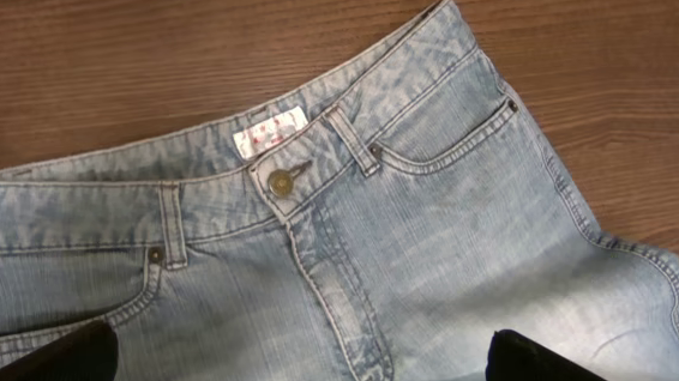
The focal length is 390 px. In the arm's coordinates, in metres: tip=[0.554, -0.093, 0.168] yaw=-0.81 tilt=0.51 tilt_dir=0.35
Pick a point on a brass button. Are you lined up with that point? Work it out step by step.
Brass button: pixel (281, 180)
Spot straight below the gripper: (247, 258)
Error right in the picture ≈ 0.021 m
Error up in the picture ≈ 0.053 m
Picture right, in the arm's axes = (cos(yaw), sin(yaw)) = (cos(-0.81), sin(-0.81)) = (0.689, -0.724)
Picture up, in the arm's axes = (-sin(yaw), cos(yaw)) = (0.724, 0.689)
Move = error right × picture right + error up × picture up = 0.021 × (0.689, -0.724) + 0.053 × (0.724, 0.689) = (0.053, 0.021) m
New position = tip + move = (0.554, -0.093) + (0.053, 0.021) = (0.607, -0.072) m
Length of the move = √(0.053² + 0.021²) = 0.057 m
Lined up (within 0.02 m)? 0.057 ≥ 0.02, so no
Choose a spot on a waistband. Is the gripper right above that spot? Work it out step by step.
Waistband: pixel (168, 191)
Spot straight below the gripper: (247, 258)
Error right in the picture ≈ -0.051 m
Error up in the picture ≈ 0.044 m
Picture right, in the arm's axes = (cos(yaw), sin(yaw)) = (cos(-0.81), sin(-0.81)) = (0.689, -0.724)
Picture up, in the arm's axes = (-sin(yaw), cos(yaw)) = (0.724, 0.689)
Move = error right × picture right + error up × picture up = -0.051 × (0.689, -0.724) + 0.044 × (0.724, 0.689) = (-0.003, 0.067) m
New position = tip + move = (0.554, -0.093) + (-0.003, 0.067) = (0.551, -0.026) m
Length of the move = √((-0.003)² + 0.067²) = 0.067 m
Lined up (within 0.02 m)? 0.067 ≥ 0.02, so no
